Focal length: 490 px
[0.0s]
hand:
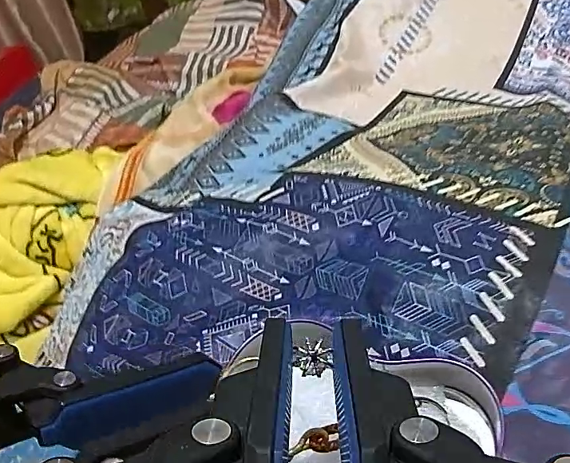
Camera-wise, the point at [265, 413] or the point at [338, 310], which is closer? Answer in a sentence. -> The point at [265, 413] is the nearer one.
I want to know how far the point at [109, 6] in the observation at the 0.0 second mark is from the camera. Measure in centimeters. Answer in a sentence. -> That's 141.5 cm.
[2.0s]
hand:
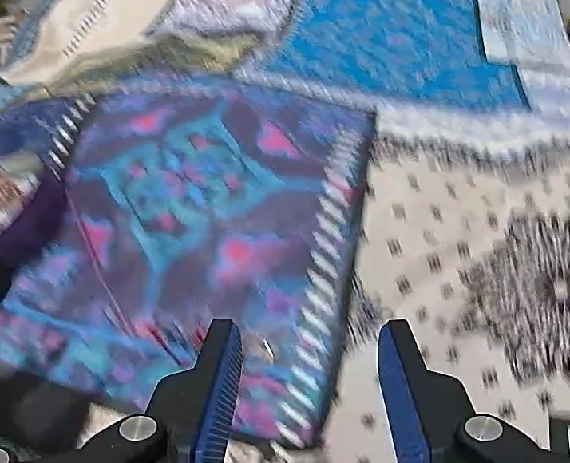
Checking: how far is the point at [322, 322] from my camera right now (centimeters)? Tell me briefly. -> 24.3 cm or so.
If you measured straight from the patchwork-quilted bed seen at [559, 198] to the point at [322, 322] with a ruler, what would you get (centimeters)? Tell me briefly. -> 14.1 cm
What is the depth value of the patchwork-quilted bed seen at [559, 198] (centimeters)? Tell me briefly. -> About 23.1 cm.
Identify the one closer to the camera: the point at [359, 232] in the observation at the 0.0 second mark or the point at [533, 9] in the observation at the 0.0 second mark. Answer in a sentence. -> I'd say the point at [359, 232] in the observation at the 0.0 second mark.
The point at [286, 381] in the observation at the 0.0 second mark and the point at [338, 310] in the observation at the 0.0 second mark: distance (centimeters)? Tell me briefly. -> Around 11.7 cm, point to point.
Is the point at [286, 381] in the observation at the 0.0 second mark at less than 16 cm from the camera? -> Yes.
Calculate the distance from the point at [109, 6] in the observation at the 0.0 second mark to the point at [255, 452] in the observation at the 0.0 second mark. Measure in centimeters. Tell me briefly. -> Just about 164.2 cm.
